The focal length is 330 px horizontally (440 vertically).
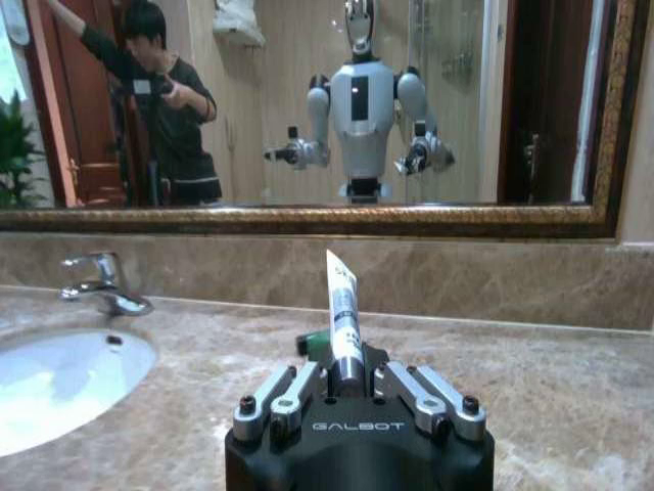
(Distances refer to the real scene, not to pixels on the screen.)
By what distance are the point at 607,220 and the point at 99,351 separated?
3.240 ft

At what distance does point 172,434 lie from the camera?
0.466 meters

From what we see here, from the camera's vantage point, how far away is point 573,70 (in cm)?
118.8

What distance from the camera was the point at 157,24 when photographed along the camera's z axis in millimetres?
1718

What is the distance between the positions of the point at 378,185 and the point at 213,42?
174.0 cm

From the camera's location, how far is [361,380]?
0.177m

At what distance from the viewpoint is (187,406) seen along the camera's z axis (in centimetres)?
51.3

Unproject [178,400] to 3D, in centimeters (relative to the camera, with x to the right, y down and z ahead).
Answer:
(-24.1, 17.5, 52.3)

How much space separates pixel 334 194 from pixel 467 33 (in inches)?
57.94

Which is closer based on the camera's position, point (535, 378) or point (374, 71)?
point (535, 378)

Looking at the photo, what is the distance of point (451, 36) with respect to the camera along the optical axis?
2786mm

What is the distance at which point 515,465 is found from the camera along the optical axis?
1.294ft

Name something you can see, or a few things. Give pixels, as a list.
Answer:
- white-and-blue tube (341, 308)

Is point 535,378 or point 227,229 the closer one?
point 535,378

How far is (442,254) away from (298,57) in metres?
2.653

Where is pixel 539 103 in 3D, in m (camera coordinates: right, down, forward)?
(0.944, -0.505, 1.496)

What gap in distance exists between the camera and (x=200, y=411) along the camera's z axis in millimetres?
500

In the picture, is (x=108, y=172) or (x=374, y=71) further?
(x=108, y=172)
